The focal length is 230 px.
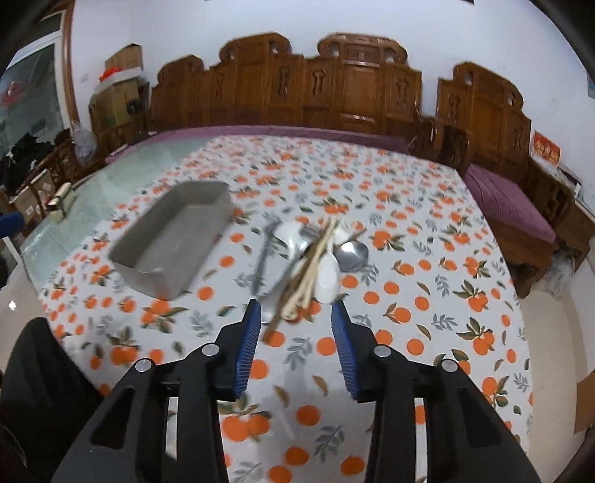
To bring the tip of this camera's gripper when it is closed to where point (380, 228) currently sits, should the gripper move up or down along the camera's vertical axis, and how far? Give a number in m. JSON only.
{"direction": "up", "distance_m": 0.073}

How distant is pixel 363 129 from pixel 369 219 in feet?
3.360

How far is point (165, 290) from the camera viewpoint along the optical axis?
24.2cm

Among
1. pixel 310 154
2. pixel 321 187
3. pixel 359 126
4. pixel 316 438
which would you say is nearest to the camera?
pixel 316 438

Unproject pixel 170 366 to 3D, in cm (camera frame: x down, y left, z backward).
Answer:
(4.3, 4.7, -6.8)

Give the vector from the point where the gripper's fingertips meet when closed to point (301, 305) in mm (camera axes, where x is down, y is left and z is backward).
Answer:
(23, -4, -119)

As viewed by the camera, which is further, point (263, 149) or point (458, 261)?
point (263, 149)

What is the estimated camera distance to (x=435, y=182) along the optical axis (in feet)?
1.623

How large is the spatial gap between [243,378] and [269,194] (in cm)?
39.0

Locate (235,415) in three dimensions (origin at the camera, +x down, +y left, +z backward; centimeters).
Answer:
(15.1, 5.5, -16.4)

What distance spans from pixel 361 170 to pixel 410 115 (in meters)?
0.886

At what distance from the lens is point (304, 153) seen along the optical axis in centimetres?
59.0

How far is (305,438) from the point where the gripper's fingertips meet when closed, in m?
0.129

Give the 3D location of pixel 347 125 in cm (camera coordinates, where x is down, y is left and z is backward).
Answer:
(-71.7, -29.2, -115.1)

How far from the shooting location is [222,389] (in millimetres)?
62

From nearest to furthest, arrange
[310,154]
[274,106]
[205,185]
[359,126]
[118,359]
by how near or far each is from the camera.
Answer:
[118,359], [205,185], [310,154], [359,126], [274,106]

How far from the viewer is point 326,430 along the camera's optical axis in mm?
155

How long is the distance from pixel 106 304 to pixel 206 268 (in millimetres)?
172

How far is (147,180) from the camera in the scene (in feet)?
1.716

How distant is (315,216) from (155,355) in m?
0.309

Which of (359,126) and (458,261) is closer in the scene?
(458,261)

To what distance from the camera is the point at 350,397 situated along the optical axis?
17.7 centimetres

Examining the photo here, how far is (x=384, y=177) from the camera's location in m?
0.494

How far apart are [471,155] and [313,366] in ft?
2.705

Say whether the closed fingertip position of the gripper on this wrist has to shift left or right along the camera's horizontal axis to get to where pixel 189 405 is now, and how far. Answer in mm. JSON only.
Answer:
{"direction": "left", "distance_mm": 32}

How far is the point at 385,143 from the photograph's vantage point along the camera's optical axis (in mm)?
1019
